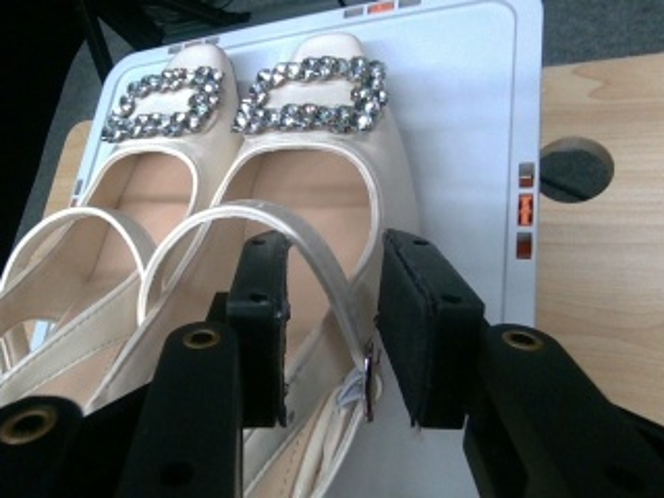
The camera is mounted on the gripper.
(1) Estimate the camera's range to point (30, 71). I need it in millimetres.
Solution: 1301 mm
(2) Ranking point (96, 63) and the white rack located at (463, 125) by distance from the camera, which comes out farther?
Solution: point (96, 63)
(3) Distance from point (434, 94) to point (461, 220) (millimetres)?
Solution: 59 mm
(4) Please compare point (378, 438) and point (434, 94) and say which is nearer to the camera.
Solution: point (378, 438)
(5) Which one is closer up, point (625, 164) or point (461, 220)?
Solution: point (461, 220)
(6) How far into the scene is point (656, 200), counting from the camera (millimetres)?
Solution: 309 mm
